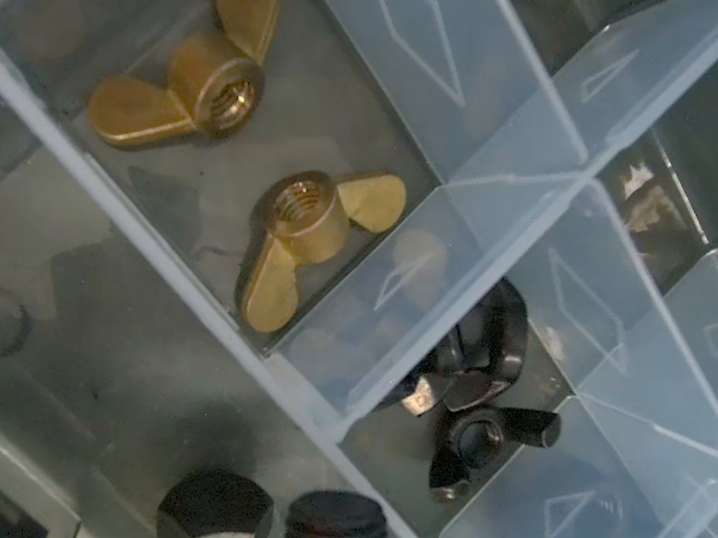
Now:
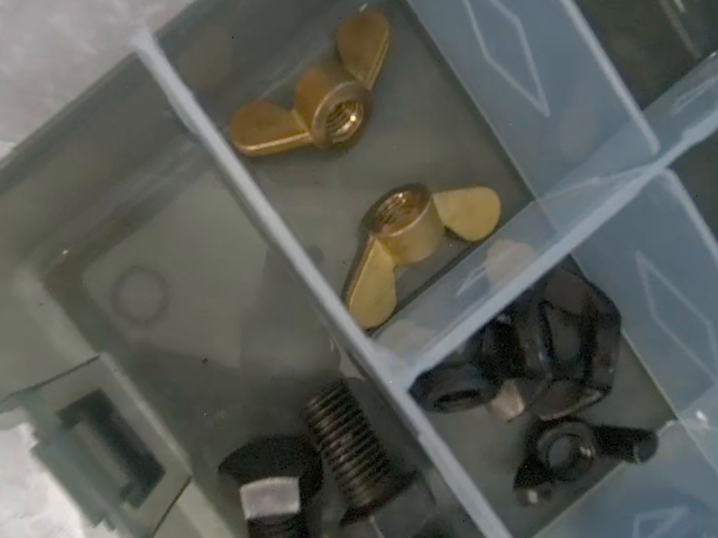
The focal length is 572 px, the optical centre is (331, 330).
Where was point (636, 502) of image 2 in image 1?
[544, 484]
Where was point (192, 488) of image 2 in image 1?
[83, 535]
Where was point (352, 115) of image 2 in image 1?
[240, 96]
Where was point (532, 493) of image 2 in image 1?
[450, 490]
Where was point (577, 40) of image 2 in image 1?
[505, 34]
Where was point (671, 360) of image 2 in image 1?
[575, 346]
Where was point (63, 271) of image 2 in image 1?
out of view
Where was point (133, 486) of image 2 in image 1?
out of view
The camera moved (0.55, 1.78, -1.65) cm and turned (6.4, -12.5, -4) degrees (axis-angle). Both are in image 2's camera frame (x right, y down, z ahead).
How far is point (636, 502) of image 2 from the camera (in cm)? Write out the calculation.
In image 1: (544, 484)
Lens distortion: small, but non-square pixels can throw off triangulation
Depth ≈ 14.8 cm
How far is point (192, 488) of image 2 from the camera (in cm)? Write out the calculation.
In image 1: (83, 535)
Lens distortion: small, but non-square pixels can throw off triangulation
Depth ≈ 16.0 cm
